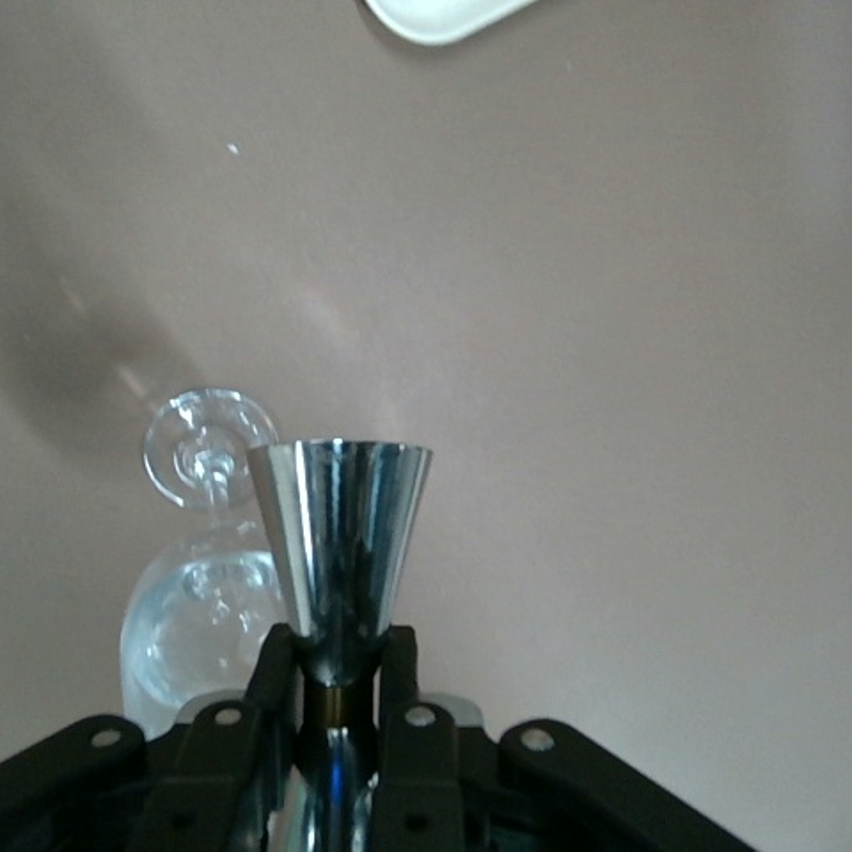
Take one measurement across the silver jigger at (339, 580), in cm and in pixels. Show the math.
Actual size ≈ 4.9 cm
Endpoints: (339, 439), (339, 686)
Size in the image = 686 - 439 = 247 px
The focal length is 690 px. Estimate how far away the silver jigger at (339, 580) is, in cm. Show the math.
Depth = focal length × actual size / size in the image = 690 × 4.9 / 247 = 13.7 cm
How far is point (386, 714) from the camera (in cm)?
12.4
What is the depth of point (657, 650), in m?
0.538
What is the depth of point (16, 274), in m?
0.300
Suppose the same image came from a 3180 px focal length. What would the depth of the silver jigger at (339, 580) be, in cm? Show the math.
Depth = focal length × actual size / size in the image = 3180 × 4.9 / 247 = 63.1 cm
